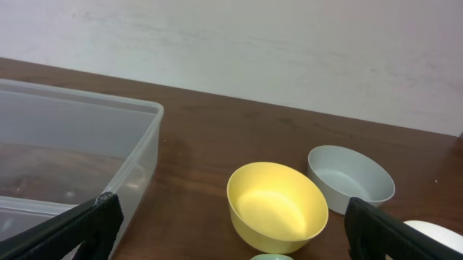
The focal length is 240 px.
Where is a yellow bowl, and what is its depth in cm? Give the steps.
Location: (278, 206)
Edge pixels: (243, 166), (303, 244)
Size in pixels = √((303 - 243)² + (244 - 166)²) = 98 px
Real size ≈ 11.7 cm
Depth = focal length · real size / size in pixels = 240 · 11.7 / 98 = 28.7 cm
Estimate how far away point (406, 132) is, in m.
0.57
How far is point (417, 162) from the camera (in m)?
0.46
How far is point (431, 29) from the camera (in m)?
0.48
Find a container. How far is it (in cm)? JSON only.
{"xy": [79, 136], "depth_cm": 34.1}
